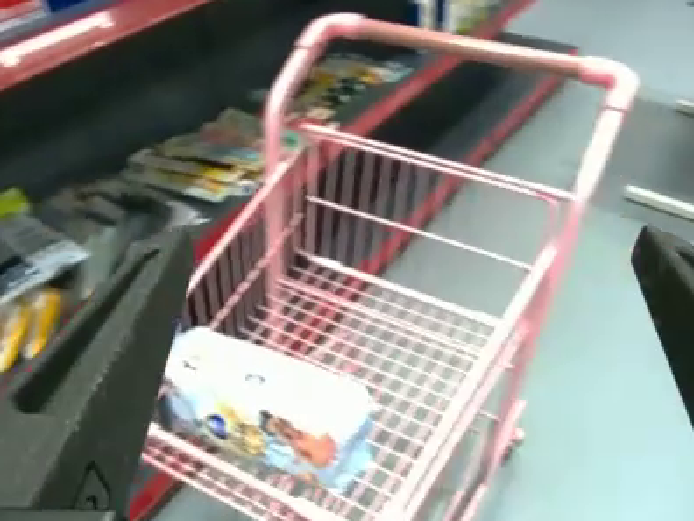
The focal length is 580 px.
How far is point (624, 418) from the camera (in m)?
1.34
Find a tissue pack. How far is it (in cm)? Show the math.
Location: (284, 413)
Opposite edges: (252, 456), (289, 356)
Span in the image = √((289 - 252)² + (456 - 356)²) = 107 px
True span ≈ 11.2 cm
Distance from the camera = focal length · true span / span in the image = 580 · 11.2 / 107 = 60.7 cm
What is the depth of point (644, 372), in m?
1.42
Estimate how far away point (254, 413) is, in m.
0.58
